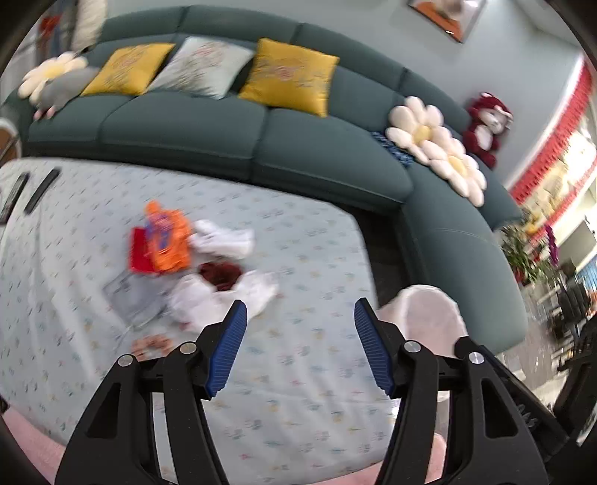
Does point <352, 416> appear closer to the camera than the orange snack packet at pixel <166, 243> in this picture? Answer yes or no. yes
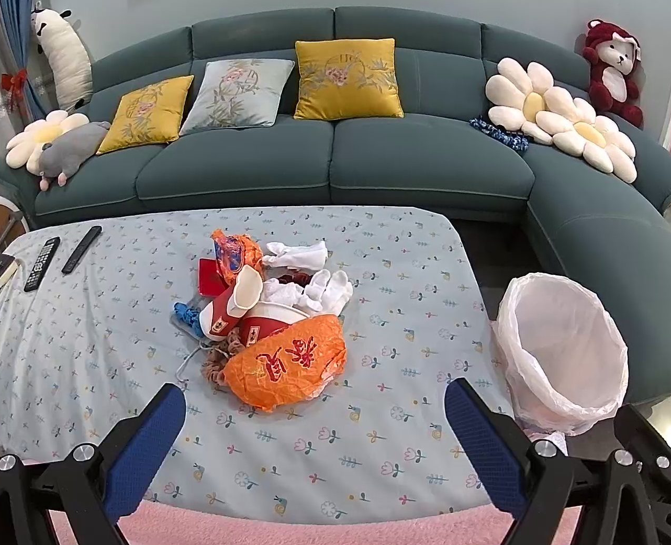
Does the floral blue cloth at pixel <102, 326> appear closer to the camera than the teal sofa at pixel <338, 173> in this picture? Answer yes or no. yes
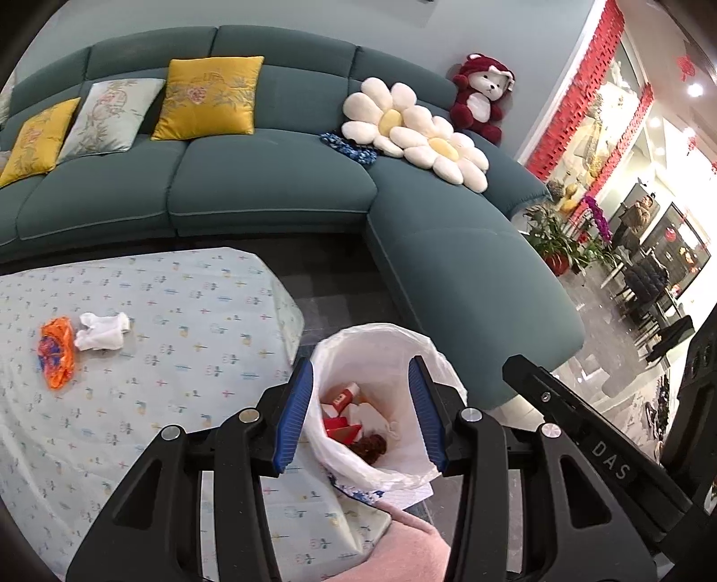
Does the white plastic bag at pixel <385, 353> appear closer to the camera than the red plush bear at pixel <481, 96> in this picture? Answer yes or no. yes
